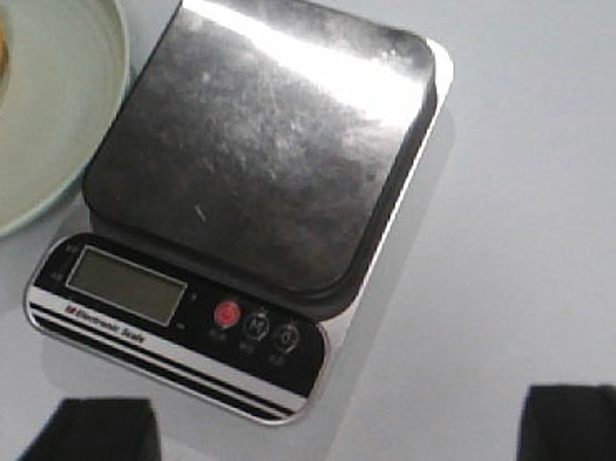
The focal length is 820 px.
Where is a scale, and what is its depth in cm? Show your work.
Position in the image: (248, 173)
Opposite edges: (157, 380), (315, 3)
Apparent size = sqrt((315 - 157)^2 + (380 - 3)^2) = 409 px
Real size: about 19.7 cm
Depth = focal length * real size / apparent size = 820 * 19.7 / 409 = 39.5 cm
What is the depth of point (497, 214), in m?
0.397
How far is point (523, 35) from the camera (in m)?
0.435
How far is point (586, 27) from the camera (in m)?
0.434
